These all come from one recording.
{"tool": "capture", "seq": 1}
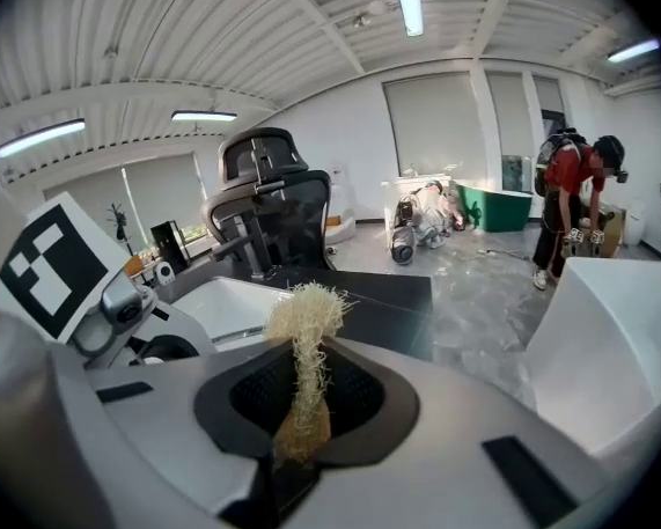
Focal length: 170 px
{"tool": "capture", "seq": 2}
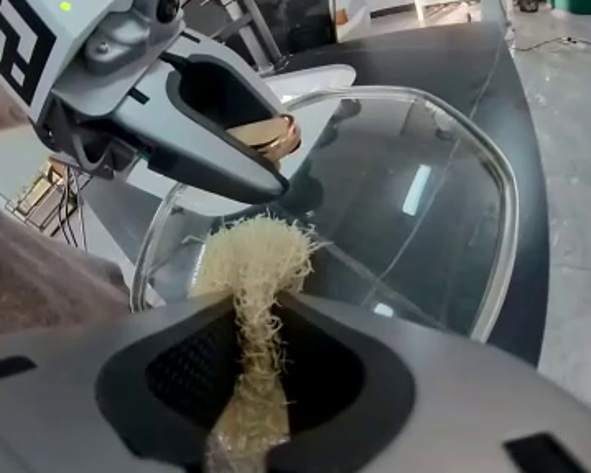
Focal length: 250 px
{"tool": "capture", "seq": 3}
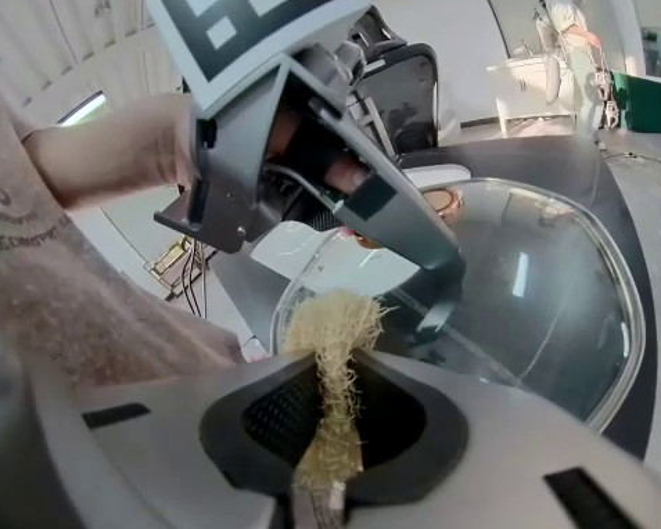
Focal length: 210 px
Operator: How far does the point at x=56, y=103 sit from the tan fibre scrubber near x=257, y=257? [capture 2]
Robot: 0.11 meters
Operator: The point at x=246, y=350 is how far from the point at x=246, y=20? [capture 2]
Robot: 0.48 meters
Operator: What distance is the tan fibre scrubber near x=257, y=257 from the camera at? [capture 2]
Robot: 0.10 meters
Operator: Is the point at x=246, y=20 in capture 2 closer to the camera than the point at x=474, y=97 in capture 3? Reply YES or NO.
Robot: YES
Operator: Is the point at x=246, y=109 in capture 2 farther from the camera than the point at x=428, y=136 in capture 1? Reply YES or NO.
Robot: NO
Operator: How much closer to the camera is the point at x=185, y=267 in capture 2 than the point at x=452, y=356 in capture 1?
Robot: 0.63 meters
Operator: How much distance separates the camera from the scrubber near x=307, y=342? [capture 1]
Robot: 0.09 meters
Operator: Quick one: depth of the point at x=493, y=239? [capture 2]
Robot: 0.12 meters
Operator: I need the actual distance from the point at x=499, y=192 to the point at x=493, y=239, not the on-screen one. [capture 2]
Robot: 0.03 meters
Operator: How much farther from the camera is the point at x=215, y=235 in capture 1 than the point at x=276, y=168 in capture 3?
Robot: 0.45 meters
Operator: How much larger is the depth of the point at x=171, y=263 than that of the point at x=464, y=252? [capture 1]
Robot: 0.91 meters
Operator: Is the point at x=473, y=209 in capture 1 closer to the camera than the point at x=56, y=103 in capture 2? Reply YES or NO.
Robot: NO
